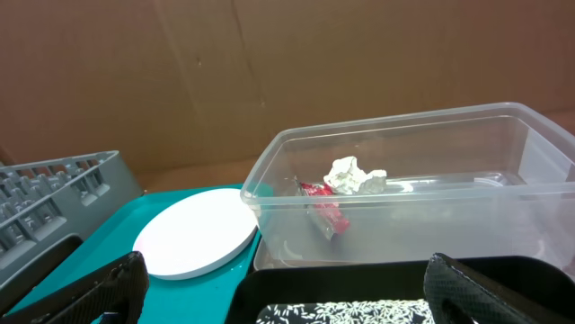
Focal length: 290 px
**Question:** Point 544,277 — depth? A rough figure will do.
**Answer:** 9 inches

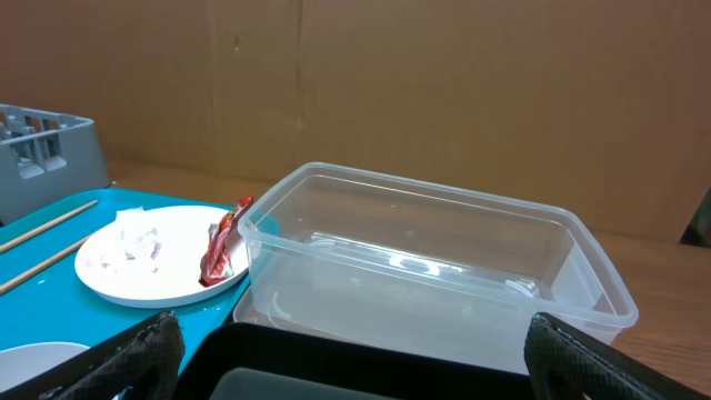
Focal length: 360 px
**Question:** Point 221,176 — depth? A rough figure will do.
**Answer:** 26 inches

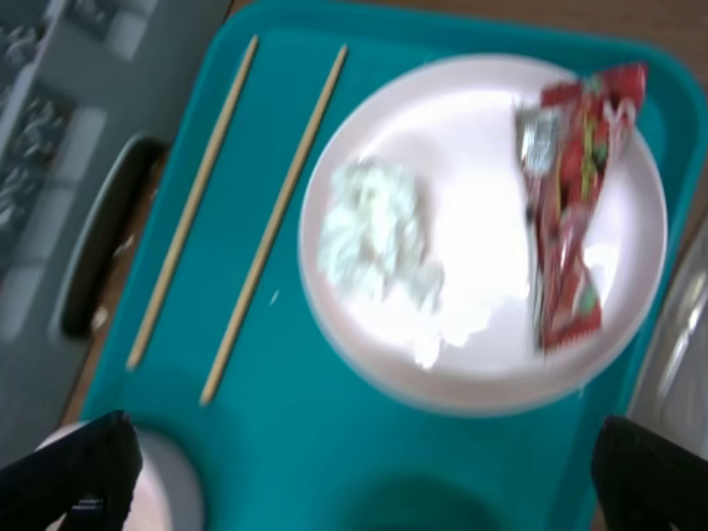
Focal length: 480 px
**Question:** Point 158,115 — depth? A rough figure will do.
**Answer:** 13 inches

